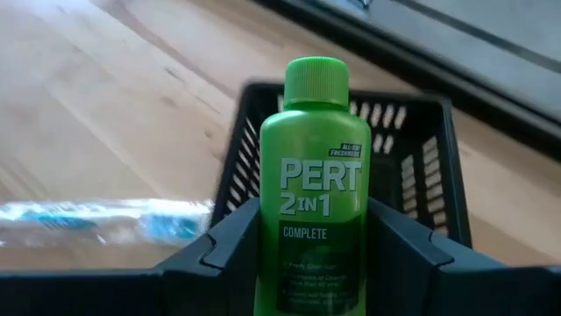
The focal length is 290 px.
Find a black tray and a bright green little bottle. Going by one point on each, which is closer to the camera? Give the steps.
Black tray: at (413, 168), depth ≈ 16.8 cm
Bright green little bottle: at (313, 192), depth ≈ 8.4 cm
Depths: 8.4 < 16.8
Answer: bright green little bottle
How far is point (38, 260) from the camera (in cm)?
16.9
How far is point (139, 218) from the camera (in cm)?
17.3
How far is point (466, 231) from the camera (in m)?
0.120
